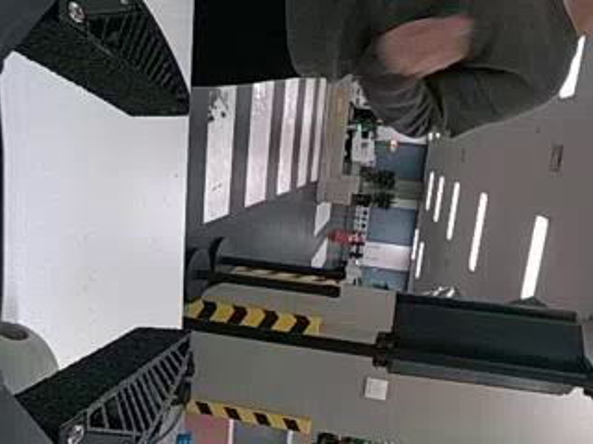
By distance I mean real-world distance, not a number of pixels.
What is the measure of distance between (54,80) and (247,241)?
307.0 cm

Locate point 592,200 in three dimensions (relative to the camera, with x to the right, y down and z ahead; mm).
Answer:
(2300, -166, 2886)

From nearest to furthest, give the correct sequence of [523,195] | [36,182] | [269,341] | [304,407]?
[36,182], [269,341], [304,407], [523,195]

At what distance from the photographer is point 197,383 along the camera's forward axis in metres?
2.529

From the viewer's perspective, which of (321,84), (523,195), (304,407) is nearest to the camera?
(304,407)

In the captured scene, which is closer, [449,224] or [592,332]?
[592,332]

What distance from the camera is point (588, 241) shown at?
2.878m

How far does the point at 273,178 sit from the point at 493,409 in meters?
2.668

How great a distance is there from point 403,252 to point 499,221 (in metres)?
7.761

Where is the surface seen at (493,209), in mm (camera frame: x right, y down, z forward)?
(2822, -172, 5477)

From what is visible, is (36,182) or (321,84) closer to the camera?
(36,182)

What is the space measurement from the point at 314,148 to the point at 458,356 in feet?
15.530

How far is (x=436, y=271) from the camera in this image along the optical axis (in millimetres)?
9359

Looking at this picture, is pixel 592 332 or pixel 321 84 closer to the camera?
pixel 592 332

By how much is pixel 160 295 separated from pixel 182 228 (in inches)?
4.27

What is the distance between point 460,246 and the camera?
7.218 meters

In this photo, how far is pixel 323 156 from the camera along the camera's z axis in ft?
22.127

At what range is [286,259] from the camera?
197.39 inches

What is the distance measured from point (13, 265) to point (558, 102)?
180.00 inches

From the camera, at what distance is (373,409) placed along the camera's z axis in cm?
231.8

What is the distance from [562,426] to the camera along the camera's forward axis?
2.105 m

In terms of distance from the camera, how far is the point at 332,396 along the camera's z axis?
2363 millimetres

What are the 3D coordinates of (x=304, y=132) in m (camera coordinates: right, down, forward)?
(0.119, -1.133, 5.090)
